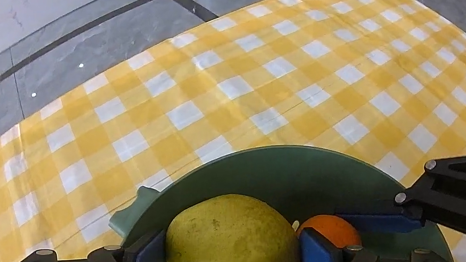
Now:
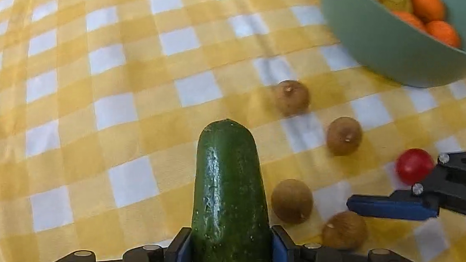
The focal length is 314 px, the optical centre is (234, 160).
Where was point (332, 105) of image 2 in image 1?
out of view
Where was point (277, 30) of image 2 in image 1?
out of view
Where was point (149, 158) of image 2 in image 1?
out of view
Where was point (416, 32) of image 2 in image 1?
out of view
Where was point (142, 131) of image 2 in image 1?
out of view
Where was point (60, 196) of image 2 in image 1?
out of view
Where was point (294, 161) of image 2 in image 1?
out of view
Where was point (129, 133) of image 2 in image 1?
out of view
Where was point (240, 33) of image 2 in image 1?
out of view
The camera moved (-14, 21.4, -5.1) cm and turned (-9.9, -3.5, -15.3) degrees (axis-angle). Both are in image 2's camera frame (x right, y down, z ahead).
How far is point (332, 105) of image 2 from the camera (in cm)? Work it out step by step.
Same point in image 1: out of view, so can't triangulate
Depth by eye ~ 22.9 cm
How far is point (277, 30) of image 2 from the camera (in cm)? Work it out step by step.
Same point in image 1: out of view, so can't triangulate
Depth by eye ~ 25.6 cm
